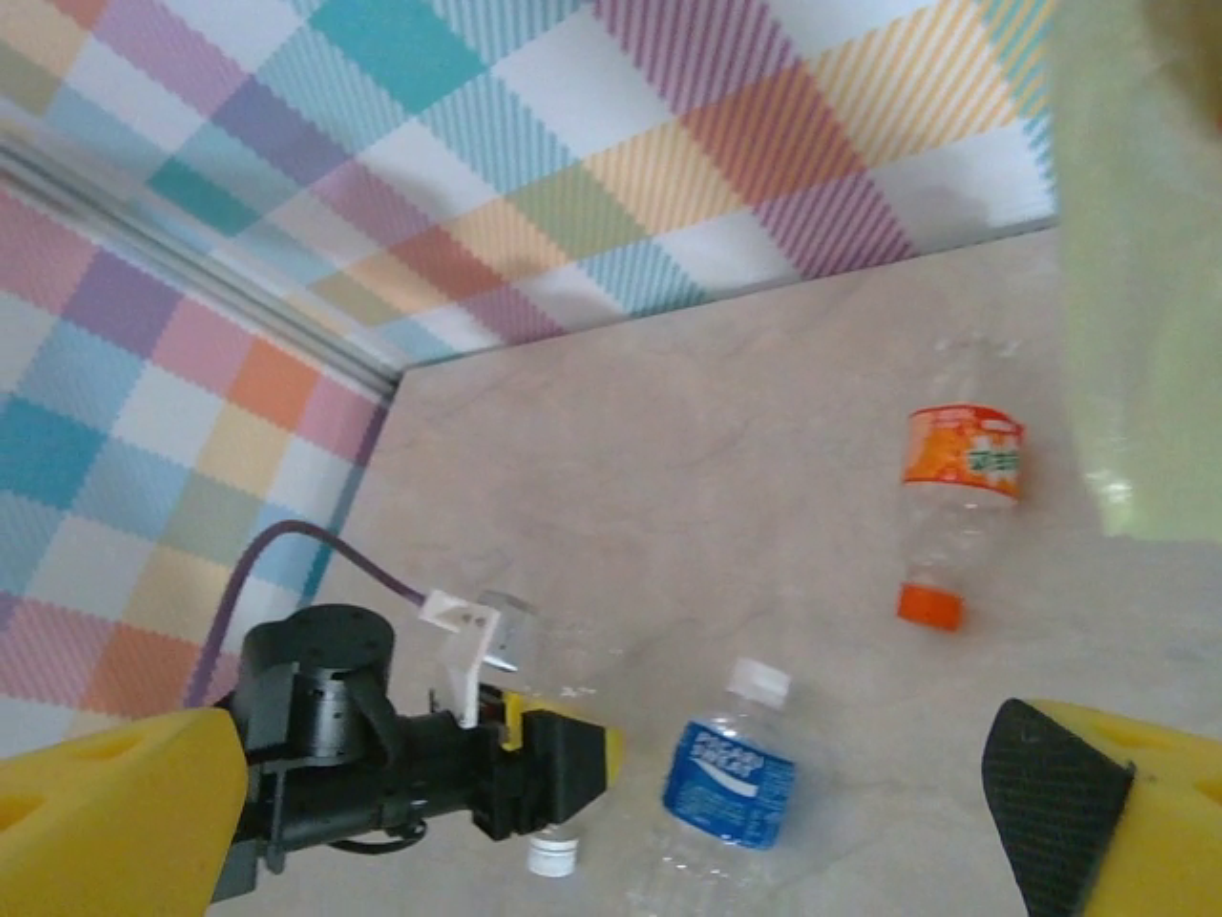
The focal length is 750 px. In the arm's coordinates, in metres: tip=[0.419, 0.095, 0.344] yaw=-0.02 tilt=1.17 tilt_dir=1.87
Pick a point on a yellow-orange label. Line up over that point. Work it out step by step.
Yellow-orange label: at (961, 444)
Going straight down, the gripper lands at: (1095, 907)
Error right in the picture ≈ 0.015 m, after correcting for the viewing angle (in raw pixels, the point is left of the landing spot)
Error up in the picture ≈ 0.195 m
Picture right, in the arm's axes = (cos(yaw), sin(yaw)) = (cos(-0.02), sin(-0.02)) = (1.000, -0.020)
Picture up, in the arm's axes = (-sin(yaw), cos(yaw)) = (0.020, 1.000)
Move = error right · picture right + error up · picture up = 0.015 · (1.000, -0.020) + 0.195 · (0.020, 1.000) = (0.019, 0.195) m
Target = tip + move = (0.419, 0.095) + (0.019, 0.195) = (0.438, 0.290) m
Length of the move = √(0.019² + 0.195²) = 0.196 m
Lined up already (within 0.02 m)? 0.196 ≥ 0.02, so no
